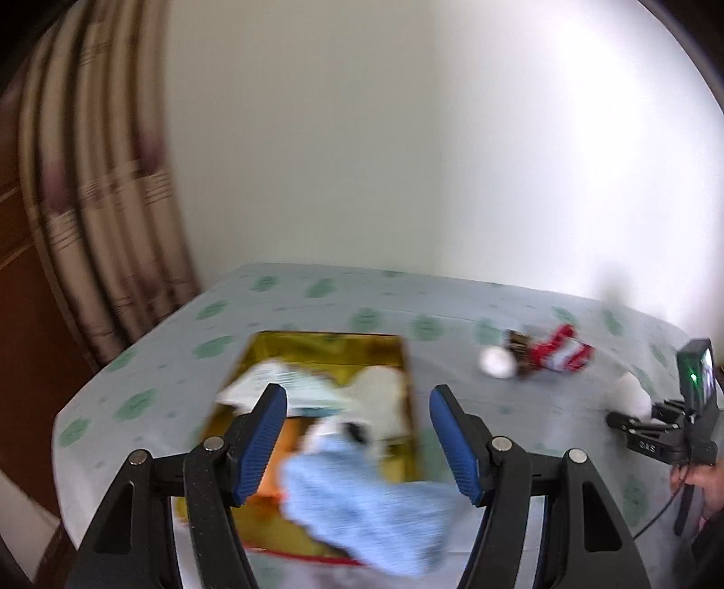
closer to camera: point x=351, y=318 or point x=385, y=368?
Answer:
Point x=385, y=368.
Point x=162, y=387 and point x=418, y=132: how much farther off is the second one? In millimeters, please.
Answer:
106 mm.
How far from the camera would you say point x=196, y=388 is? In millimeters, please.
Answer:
300 mm.
